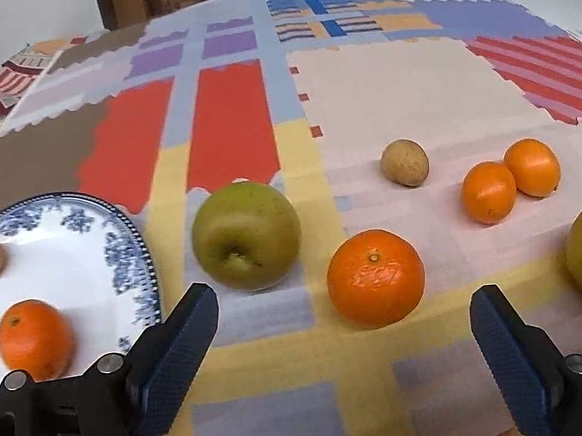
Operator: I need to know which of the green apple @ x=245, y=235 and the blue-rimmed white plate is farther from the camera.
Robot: the blue-rimmed white plate
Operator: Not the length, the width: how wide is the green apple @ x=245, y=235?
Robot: 1.8 in
